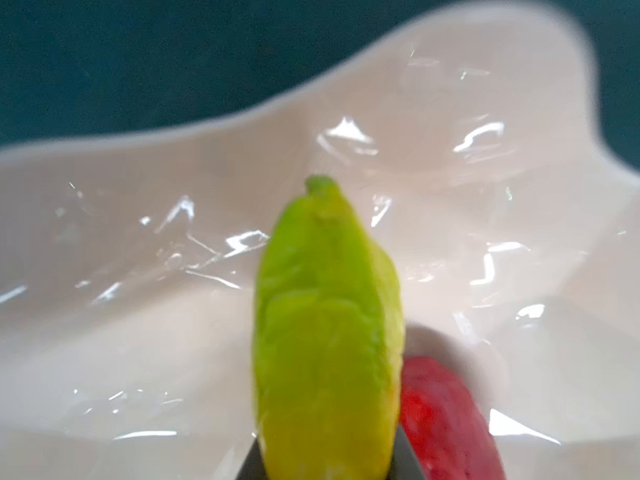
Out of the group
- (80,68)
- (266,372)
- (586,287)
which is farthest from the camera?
(586,287)

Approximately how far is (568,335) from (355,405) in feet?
0.35

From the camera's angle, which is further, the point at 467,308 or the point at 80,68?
the point at 467,308

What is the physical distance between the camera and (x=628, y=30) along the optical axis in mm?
123

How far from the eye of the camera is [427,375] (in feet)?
0.43

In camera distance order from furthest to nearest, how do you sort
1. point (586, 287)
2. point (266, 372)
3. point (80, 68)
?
point (586, 287)
point (80, 68)
point (266, 372)

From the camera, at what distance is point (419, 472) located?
0.07 metres

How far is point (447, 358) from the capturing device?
14.0cm

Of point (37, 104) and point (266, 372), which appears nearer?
point (266, 372)

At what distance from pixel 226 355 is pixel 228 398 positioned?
1.9 centimetres

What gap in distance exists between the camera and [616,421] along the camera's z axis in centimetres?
12.9

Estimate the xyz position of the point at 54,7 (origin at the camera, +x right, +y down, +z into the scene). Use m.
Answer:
(-0.079, -0.064, 0.109)

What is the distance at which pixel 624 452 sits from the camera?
12.8cm

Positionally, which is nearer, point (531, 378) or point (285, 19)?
point (285, 19)

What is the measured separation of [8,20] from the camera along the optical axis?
4.28 inches

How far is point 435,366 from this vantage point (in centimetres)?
13.3

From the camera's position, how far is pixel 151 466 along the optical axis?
13.1cm

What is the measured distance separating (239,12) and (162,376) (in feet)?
0.39

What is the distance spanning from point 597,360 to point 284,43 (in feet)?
0.50

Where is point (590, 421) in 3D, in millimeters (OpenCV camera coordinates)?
(105, 66, 133)

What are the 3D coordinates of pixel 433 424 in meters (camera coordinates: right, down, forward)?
(0.040, 0.061, 0.122)

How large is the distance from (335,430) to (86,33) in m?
0.13
